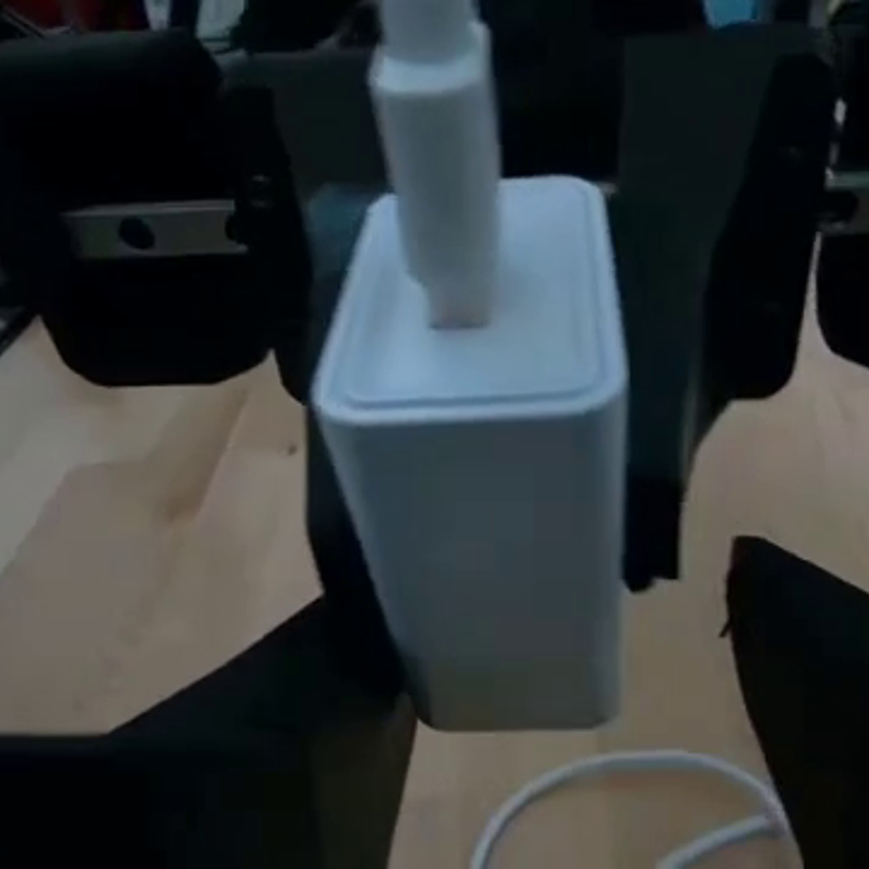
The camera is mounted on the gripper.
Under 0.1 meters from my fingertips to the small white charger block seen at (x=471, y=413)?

Yes.

